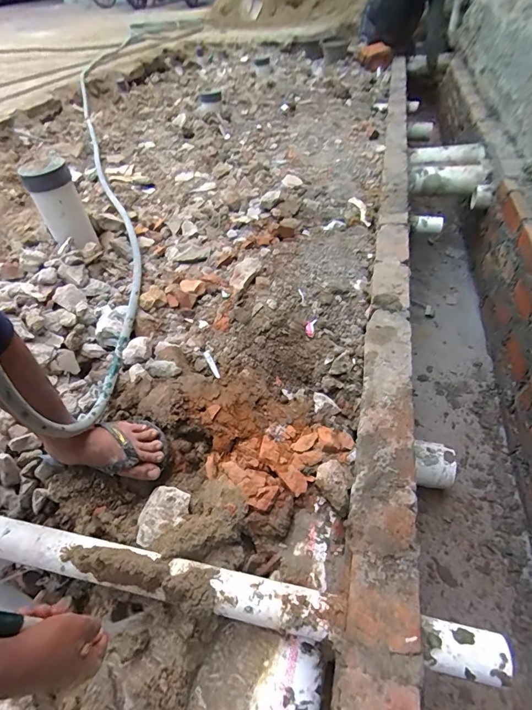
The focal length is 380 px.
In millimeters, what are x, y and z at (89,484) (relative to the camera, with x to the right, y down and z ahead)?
(-336, 246, 726)

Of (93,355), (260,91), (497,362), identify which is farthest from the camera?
(260,91)

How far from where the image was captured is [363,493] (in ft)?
2.003

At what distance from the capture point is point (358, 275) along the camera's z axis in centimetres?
108.3

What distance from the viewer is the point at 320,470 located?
0.722 metres

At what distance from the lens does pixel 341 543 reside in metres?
0.664

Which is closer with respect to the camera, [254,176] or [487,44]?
[254,176]

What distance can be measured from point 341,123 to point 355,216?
967 millimetres

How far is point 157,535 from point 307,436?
0.335 meters

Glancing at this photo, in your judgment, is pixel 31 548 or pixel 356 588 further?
pixel 31 548

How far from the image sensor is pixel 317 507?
0.698m

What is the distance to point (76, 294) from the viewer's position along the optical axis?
0.979m

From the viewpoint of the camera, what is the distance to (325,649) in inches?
22.46

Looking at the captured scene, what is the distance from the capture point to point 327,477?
2.322ft

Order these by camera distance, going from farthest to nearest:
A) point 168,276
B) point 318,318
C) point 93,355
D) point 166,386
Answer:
1. point 168,276
2. point 318,318
3. point 93,355
4. point 166,386

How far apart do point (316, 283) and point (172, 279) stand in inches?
16.21

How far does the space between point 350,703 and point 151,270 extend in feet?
3.443

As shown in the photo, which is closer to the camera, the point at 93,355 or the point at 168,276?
the point at 93,355

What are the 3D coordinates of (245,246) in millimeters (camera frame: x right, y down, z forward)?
(-63, -330, 1165)

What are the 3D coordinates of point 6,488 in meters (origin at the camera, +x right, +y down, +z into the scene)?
(-0.509, 0.261, 0.748)

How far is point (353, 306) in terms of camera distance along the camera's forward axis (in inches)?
39.91

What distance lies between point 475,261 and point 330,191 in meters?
0.691

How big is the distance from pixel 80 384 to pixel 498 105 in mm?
1950
